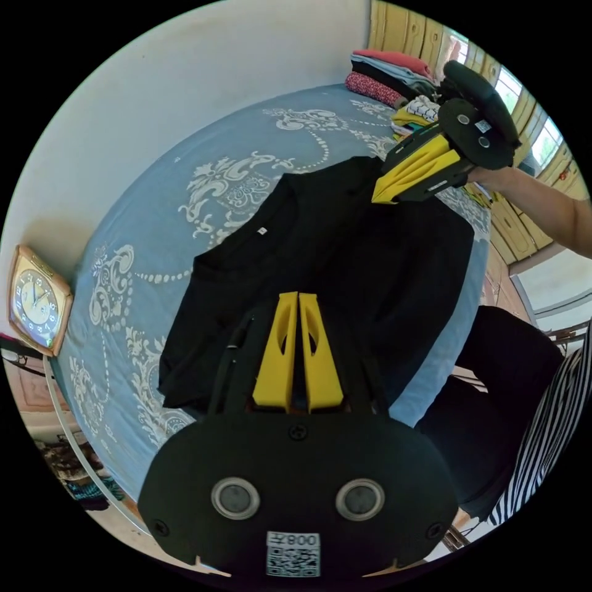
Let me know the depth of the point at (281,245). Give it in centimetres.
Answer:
26.2 cm or so.
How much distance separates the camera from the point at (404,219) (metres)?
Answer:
0.261 m.
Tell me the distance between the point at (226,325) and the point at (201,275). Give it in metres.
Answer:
Best guess: 0.095 m.
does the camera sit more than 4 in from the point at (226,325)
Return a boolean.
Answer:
True
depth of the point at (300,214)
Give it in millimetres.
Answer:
The camera is 272 mm from the point at (300,214).
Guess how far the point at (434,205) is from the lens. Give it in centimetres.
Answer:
It's about 26.3 cm away.
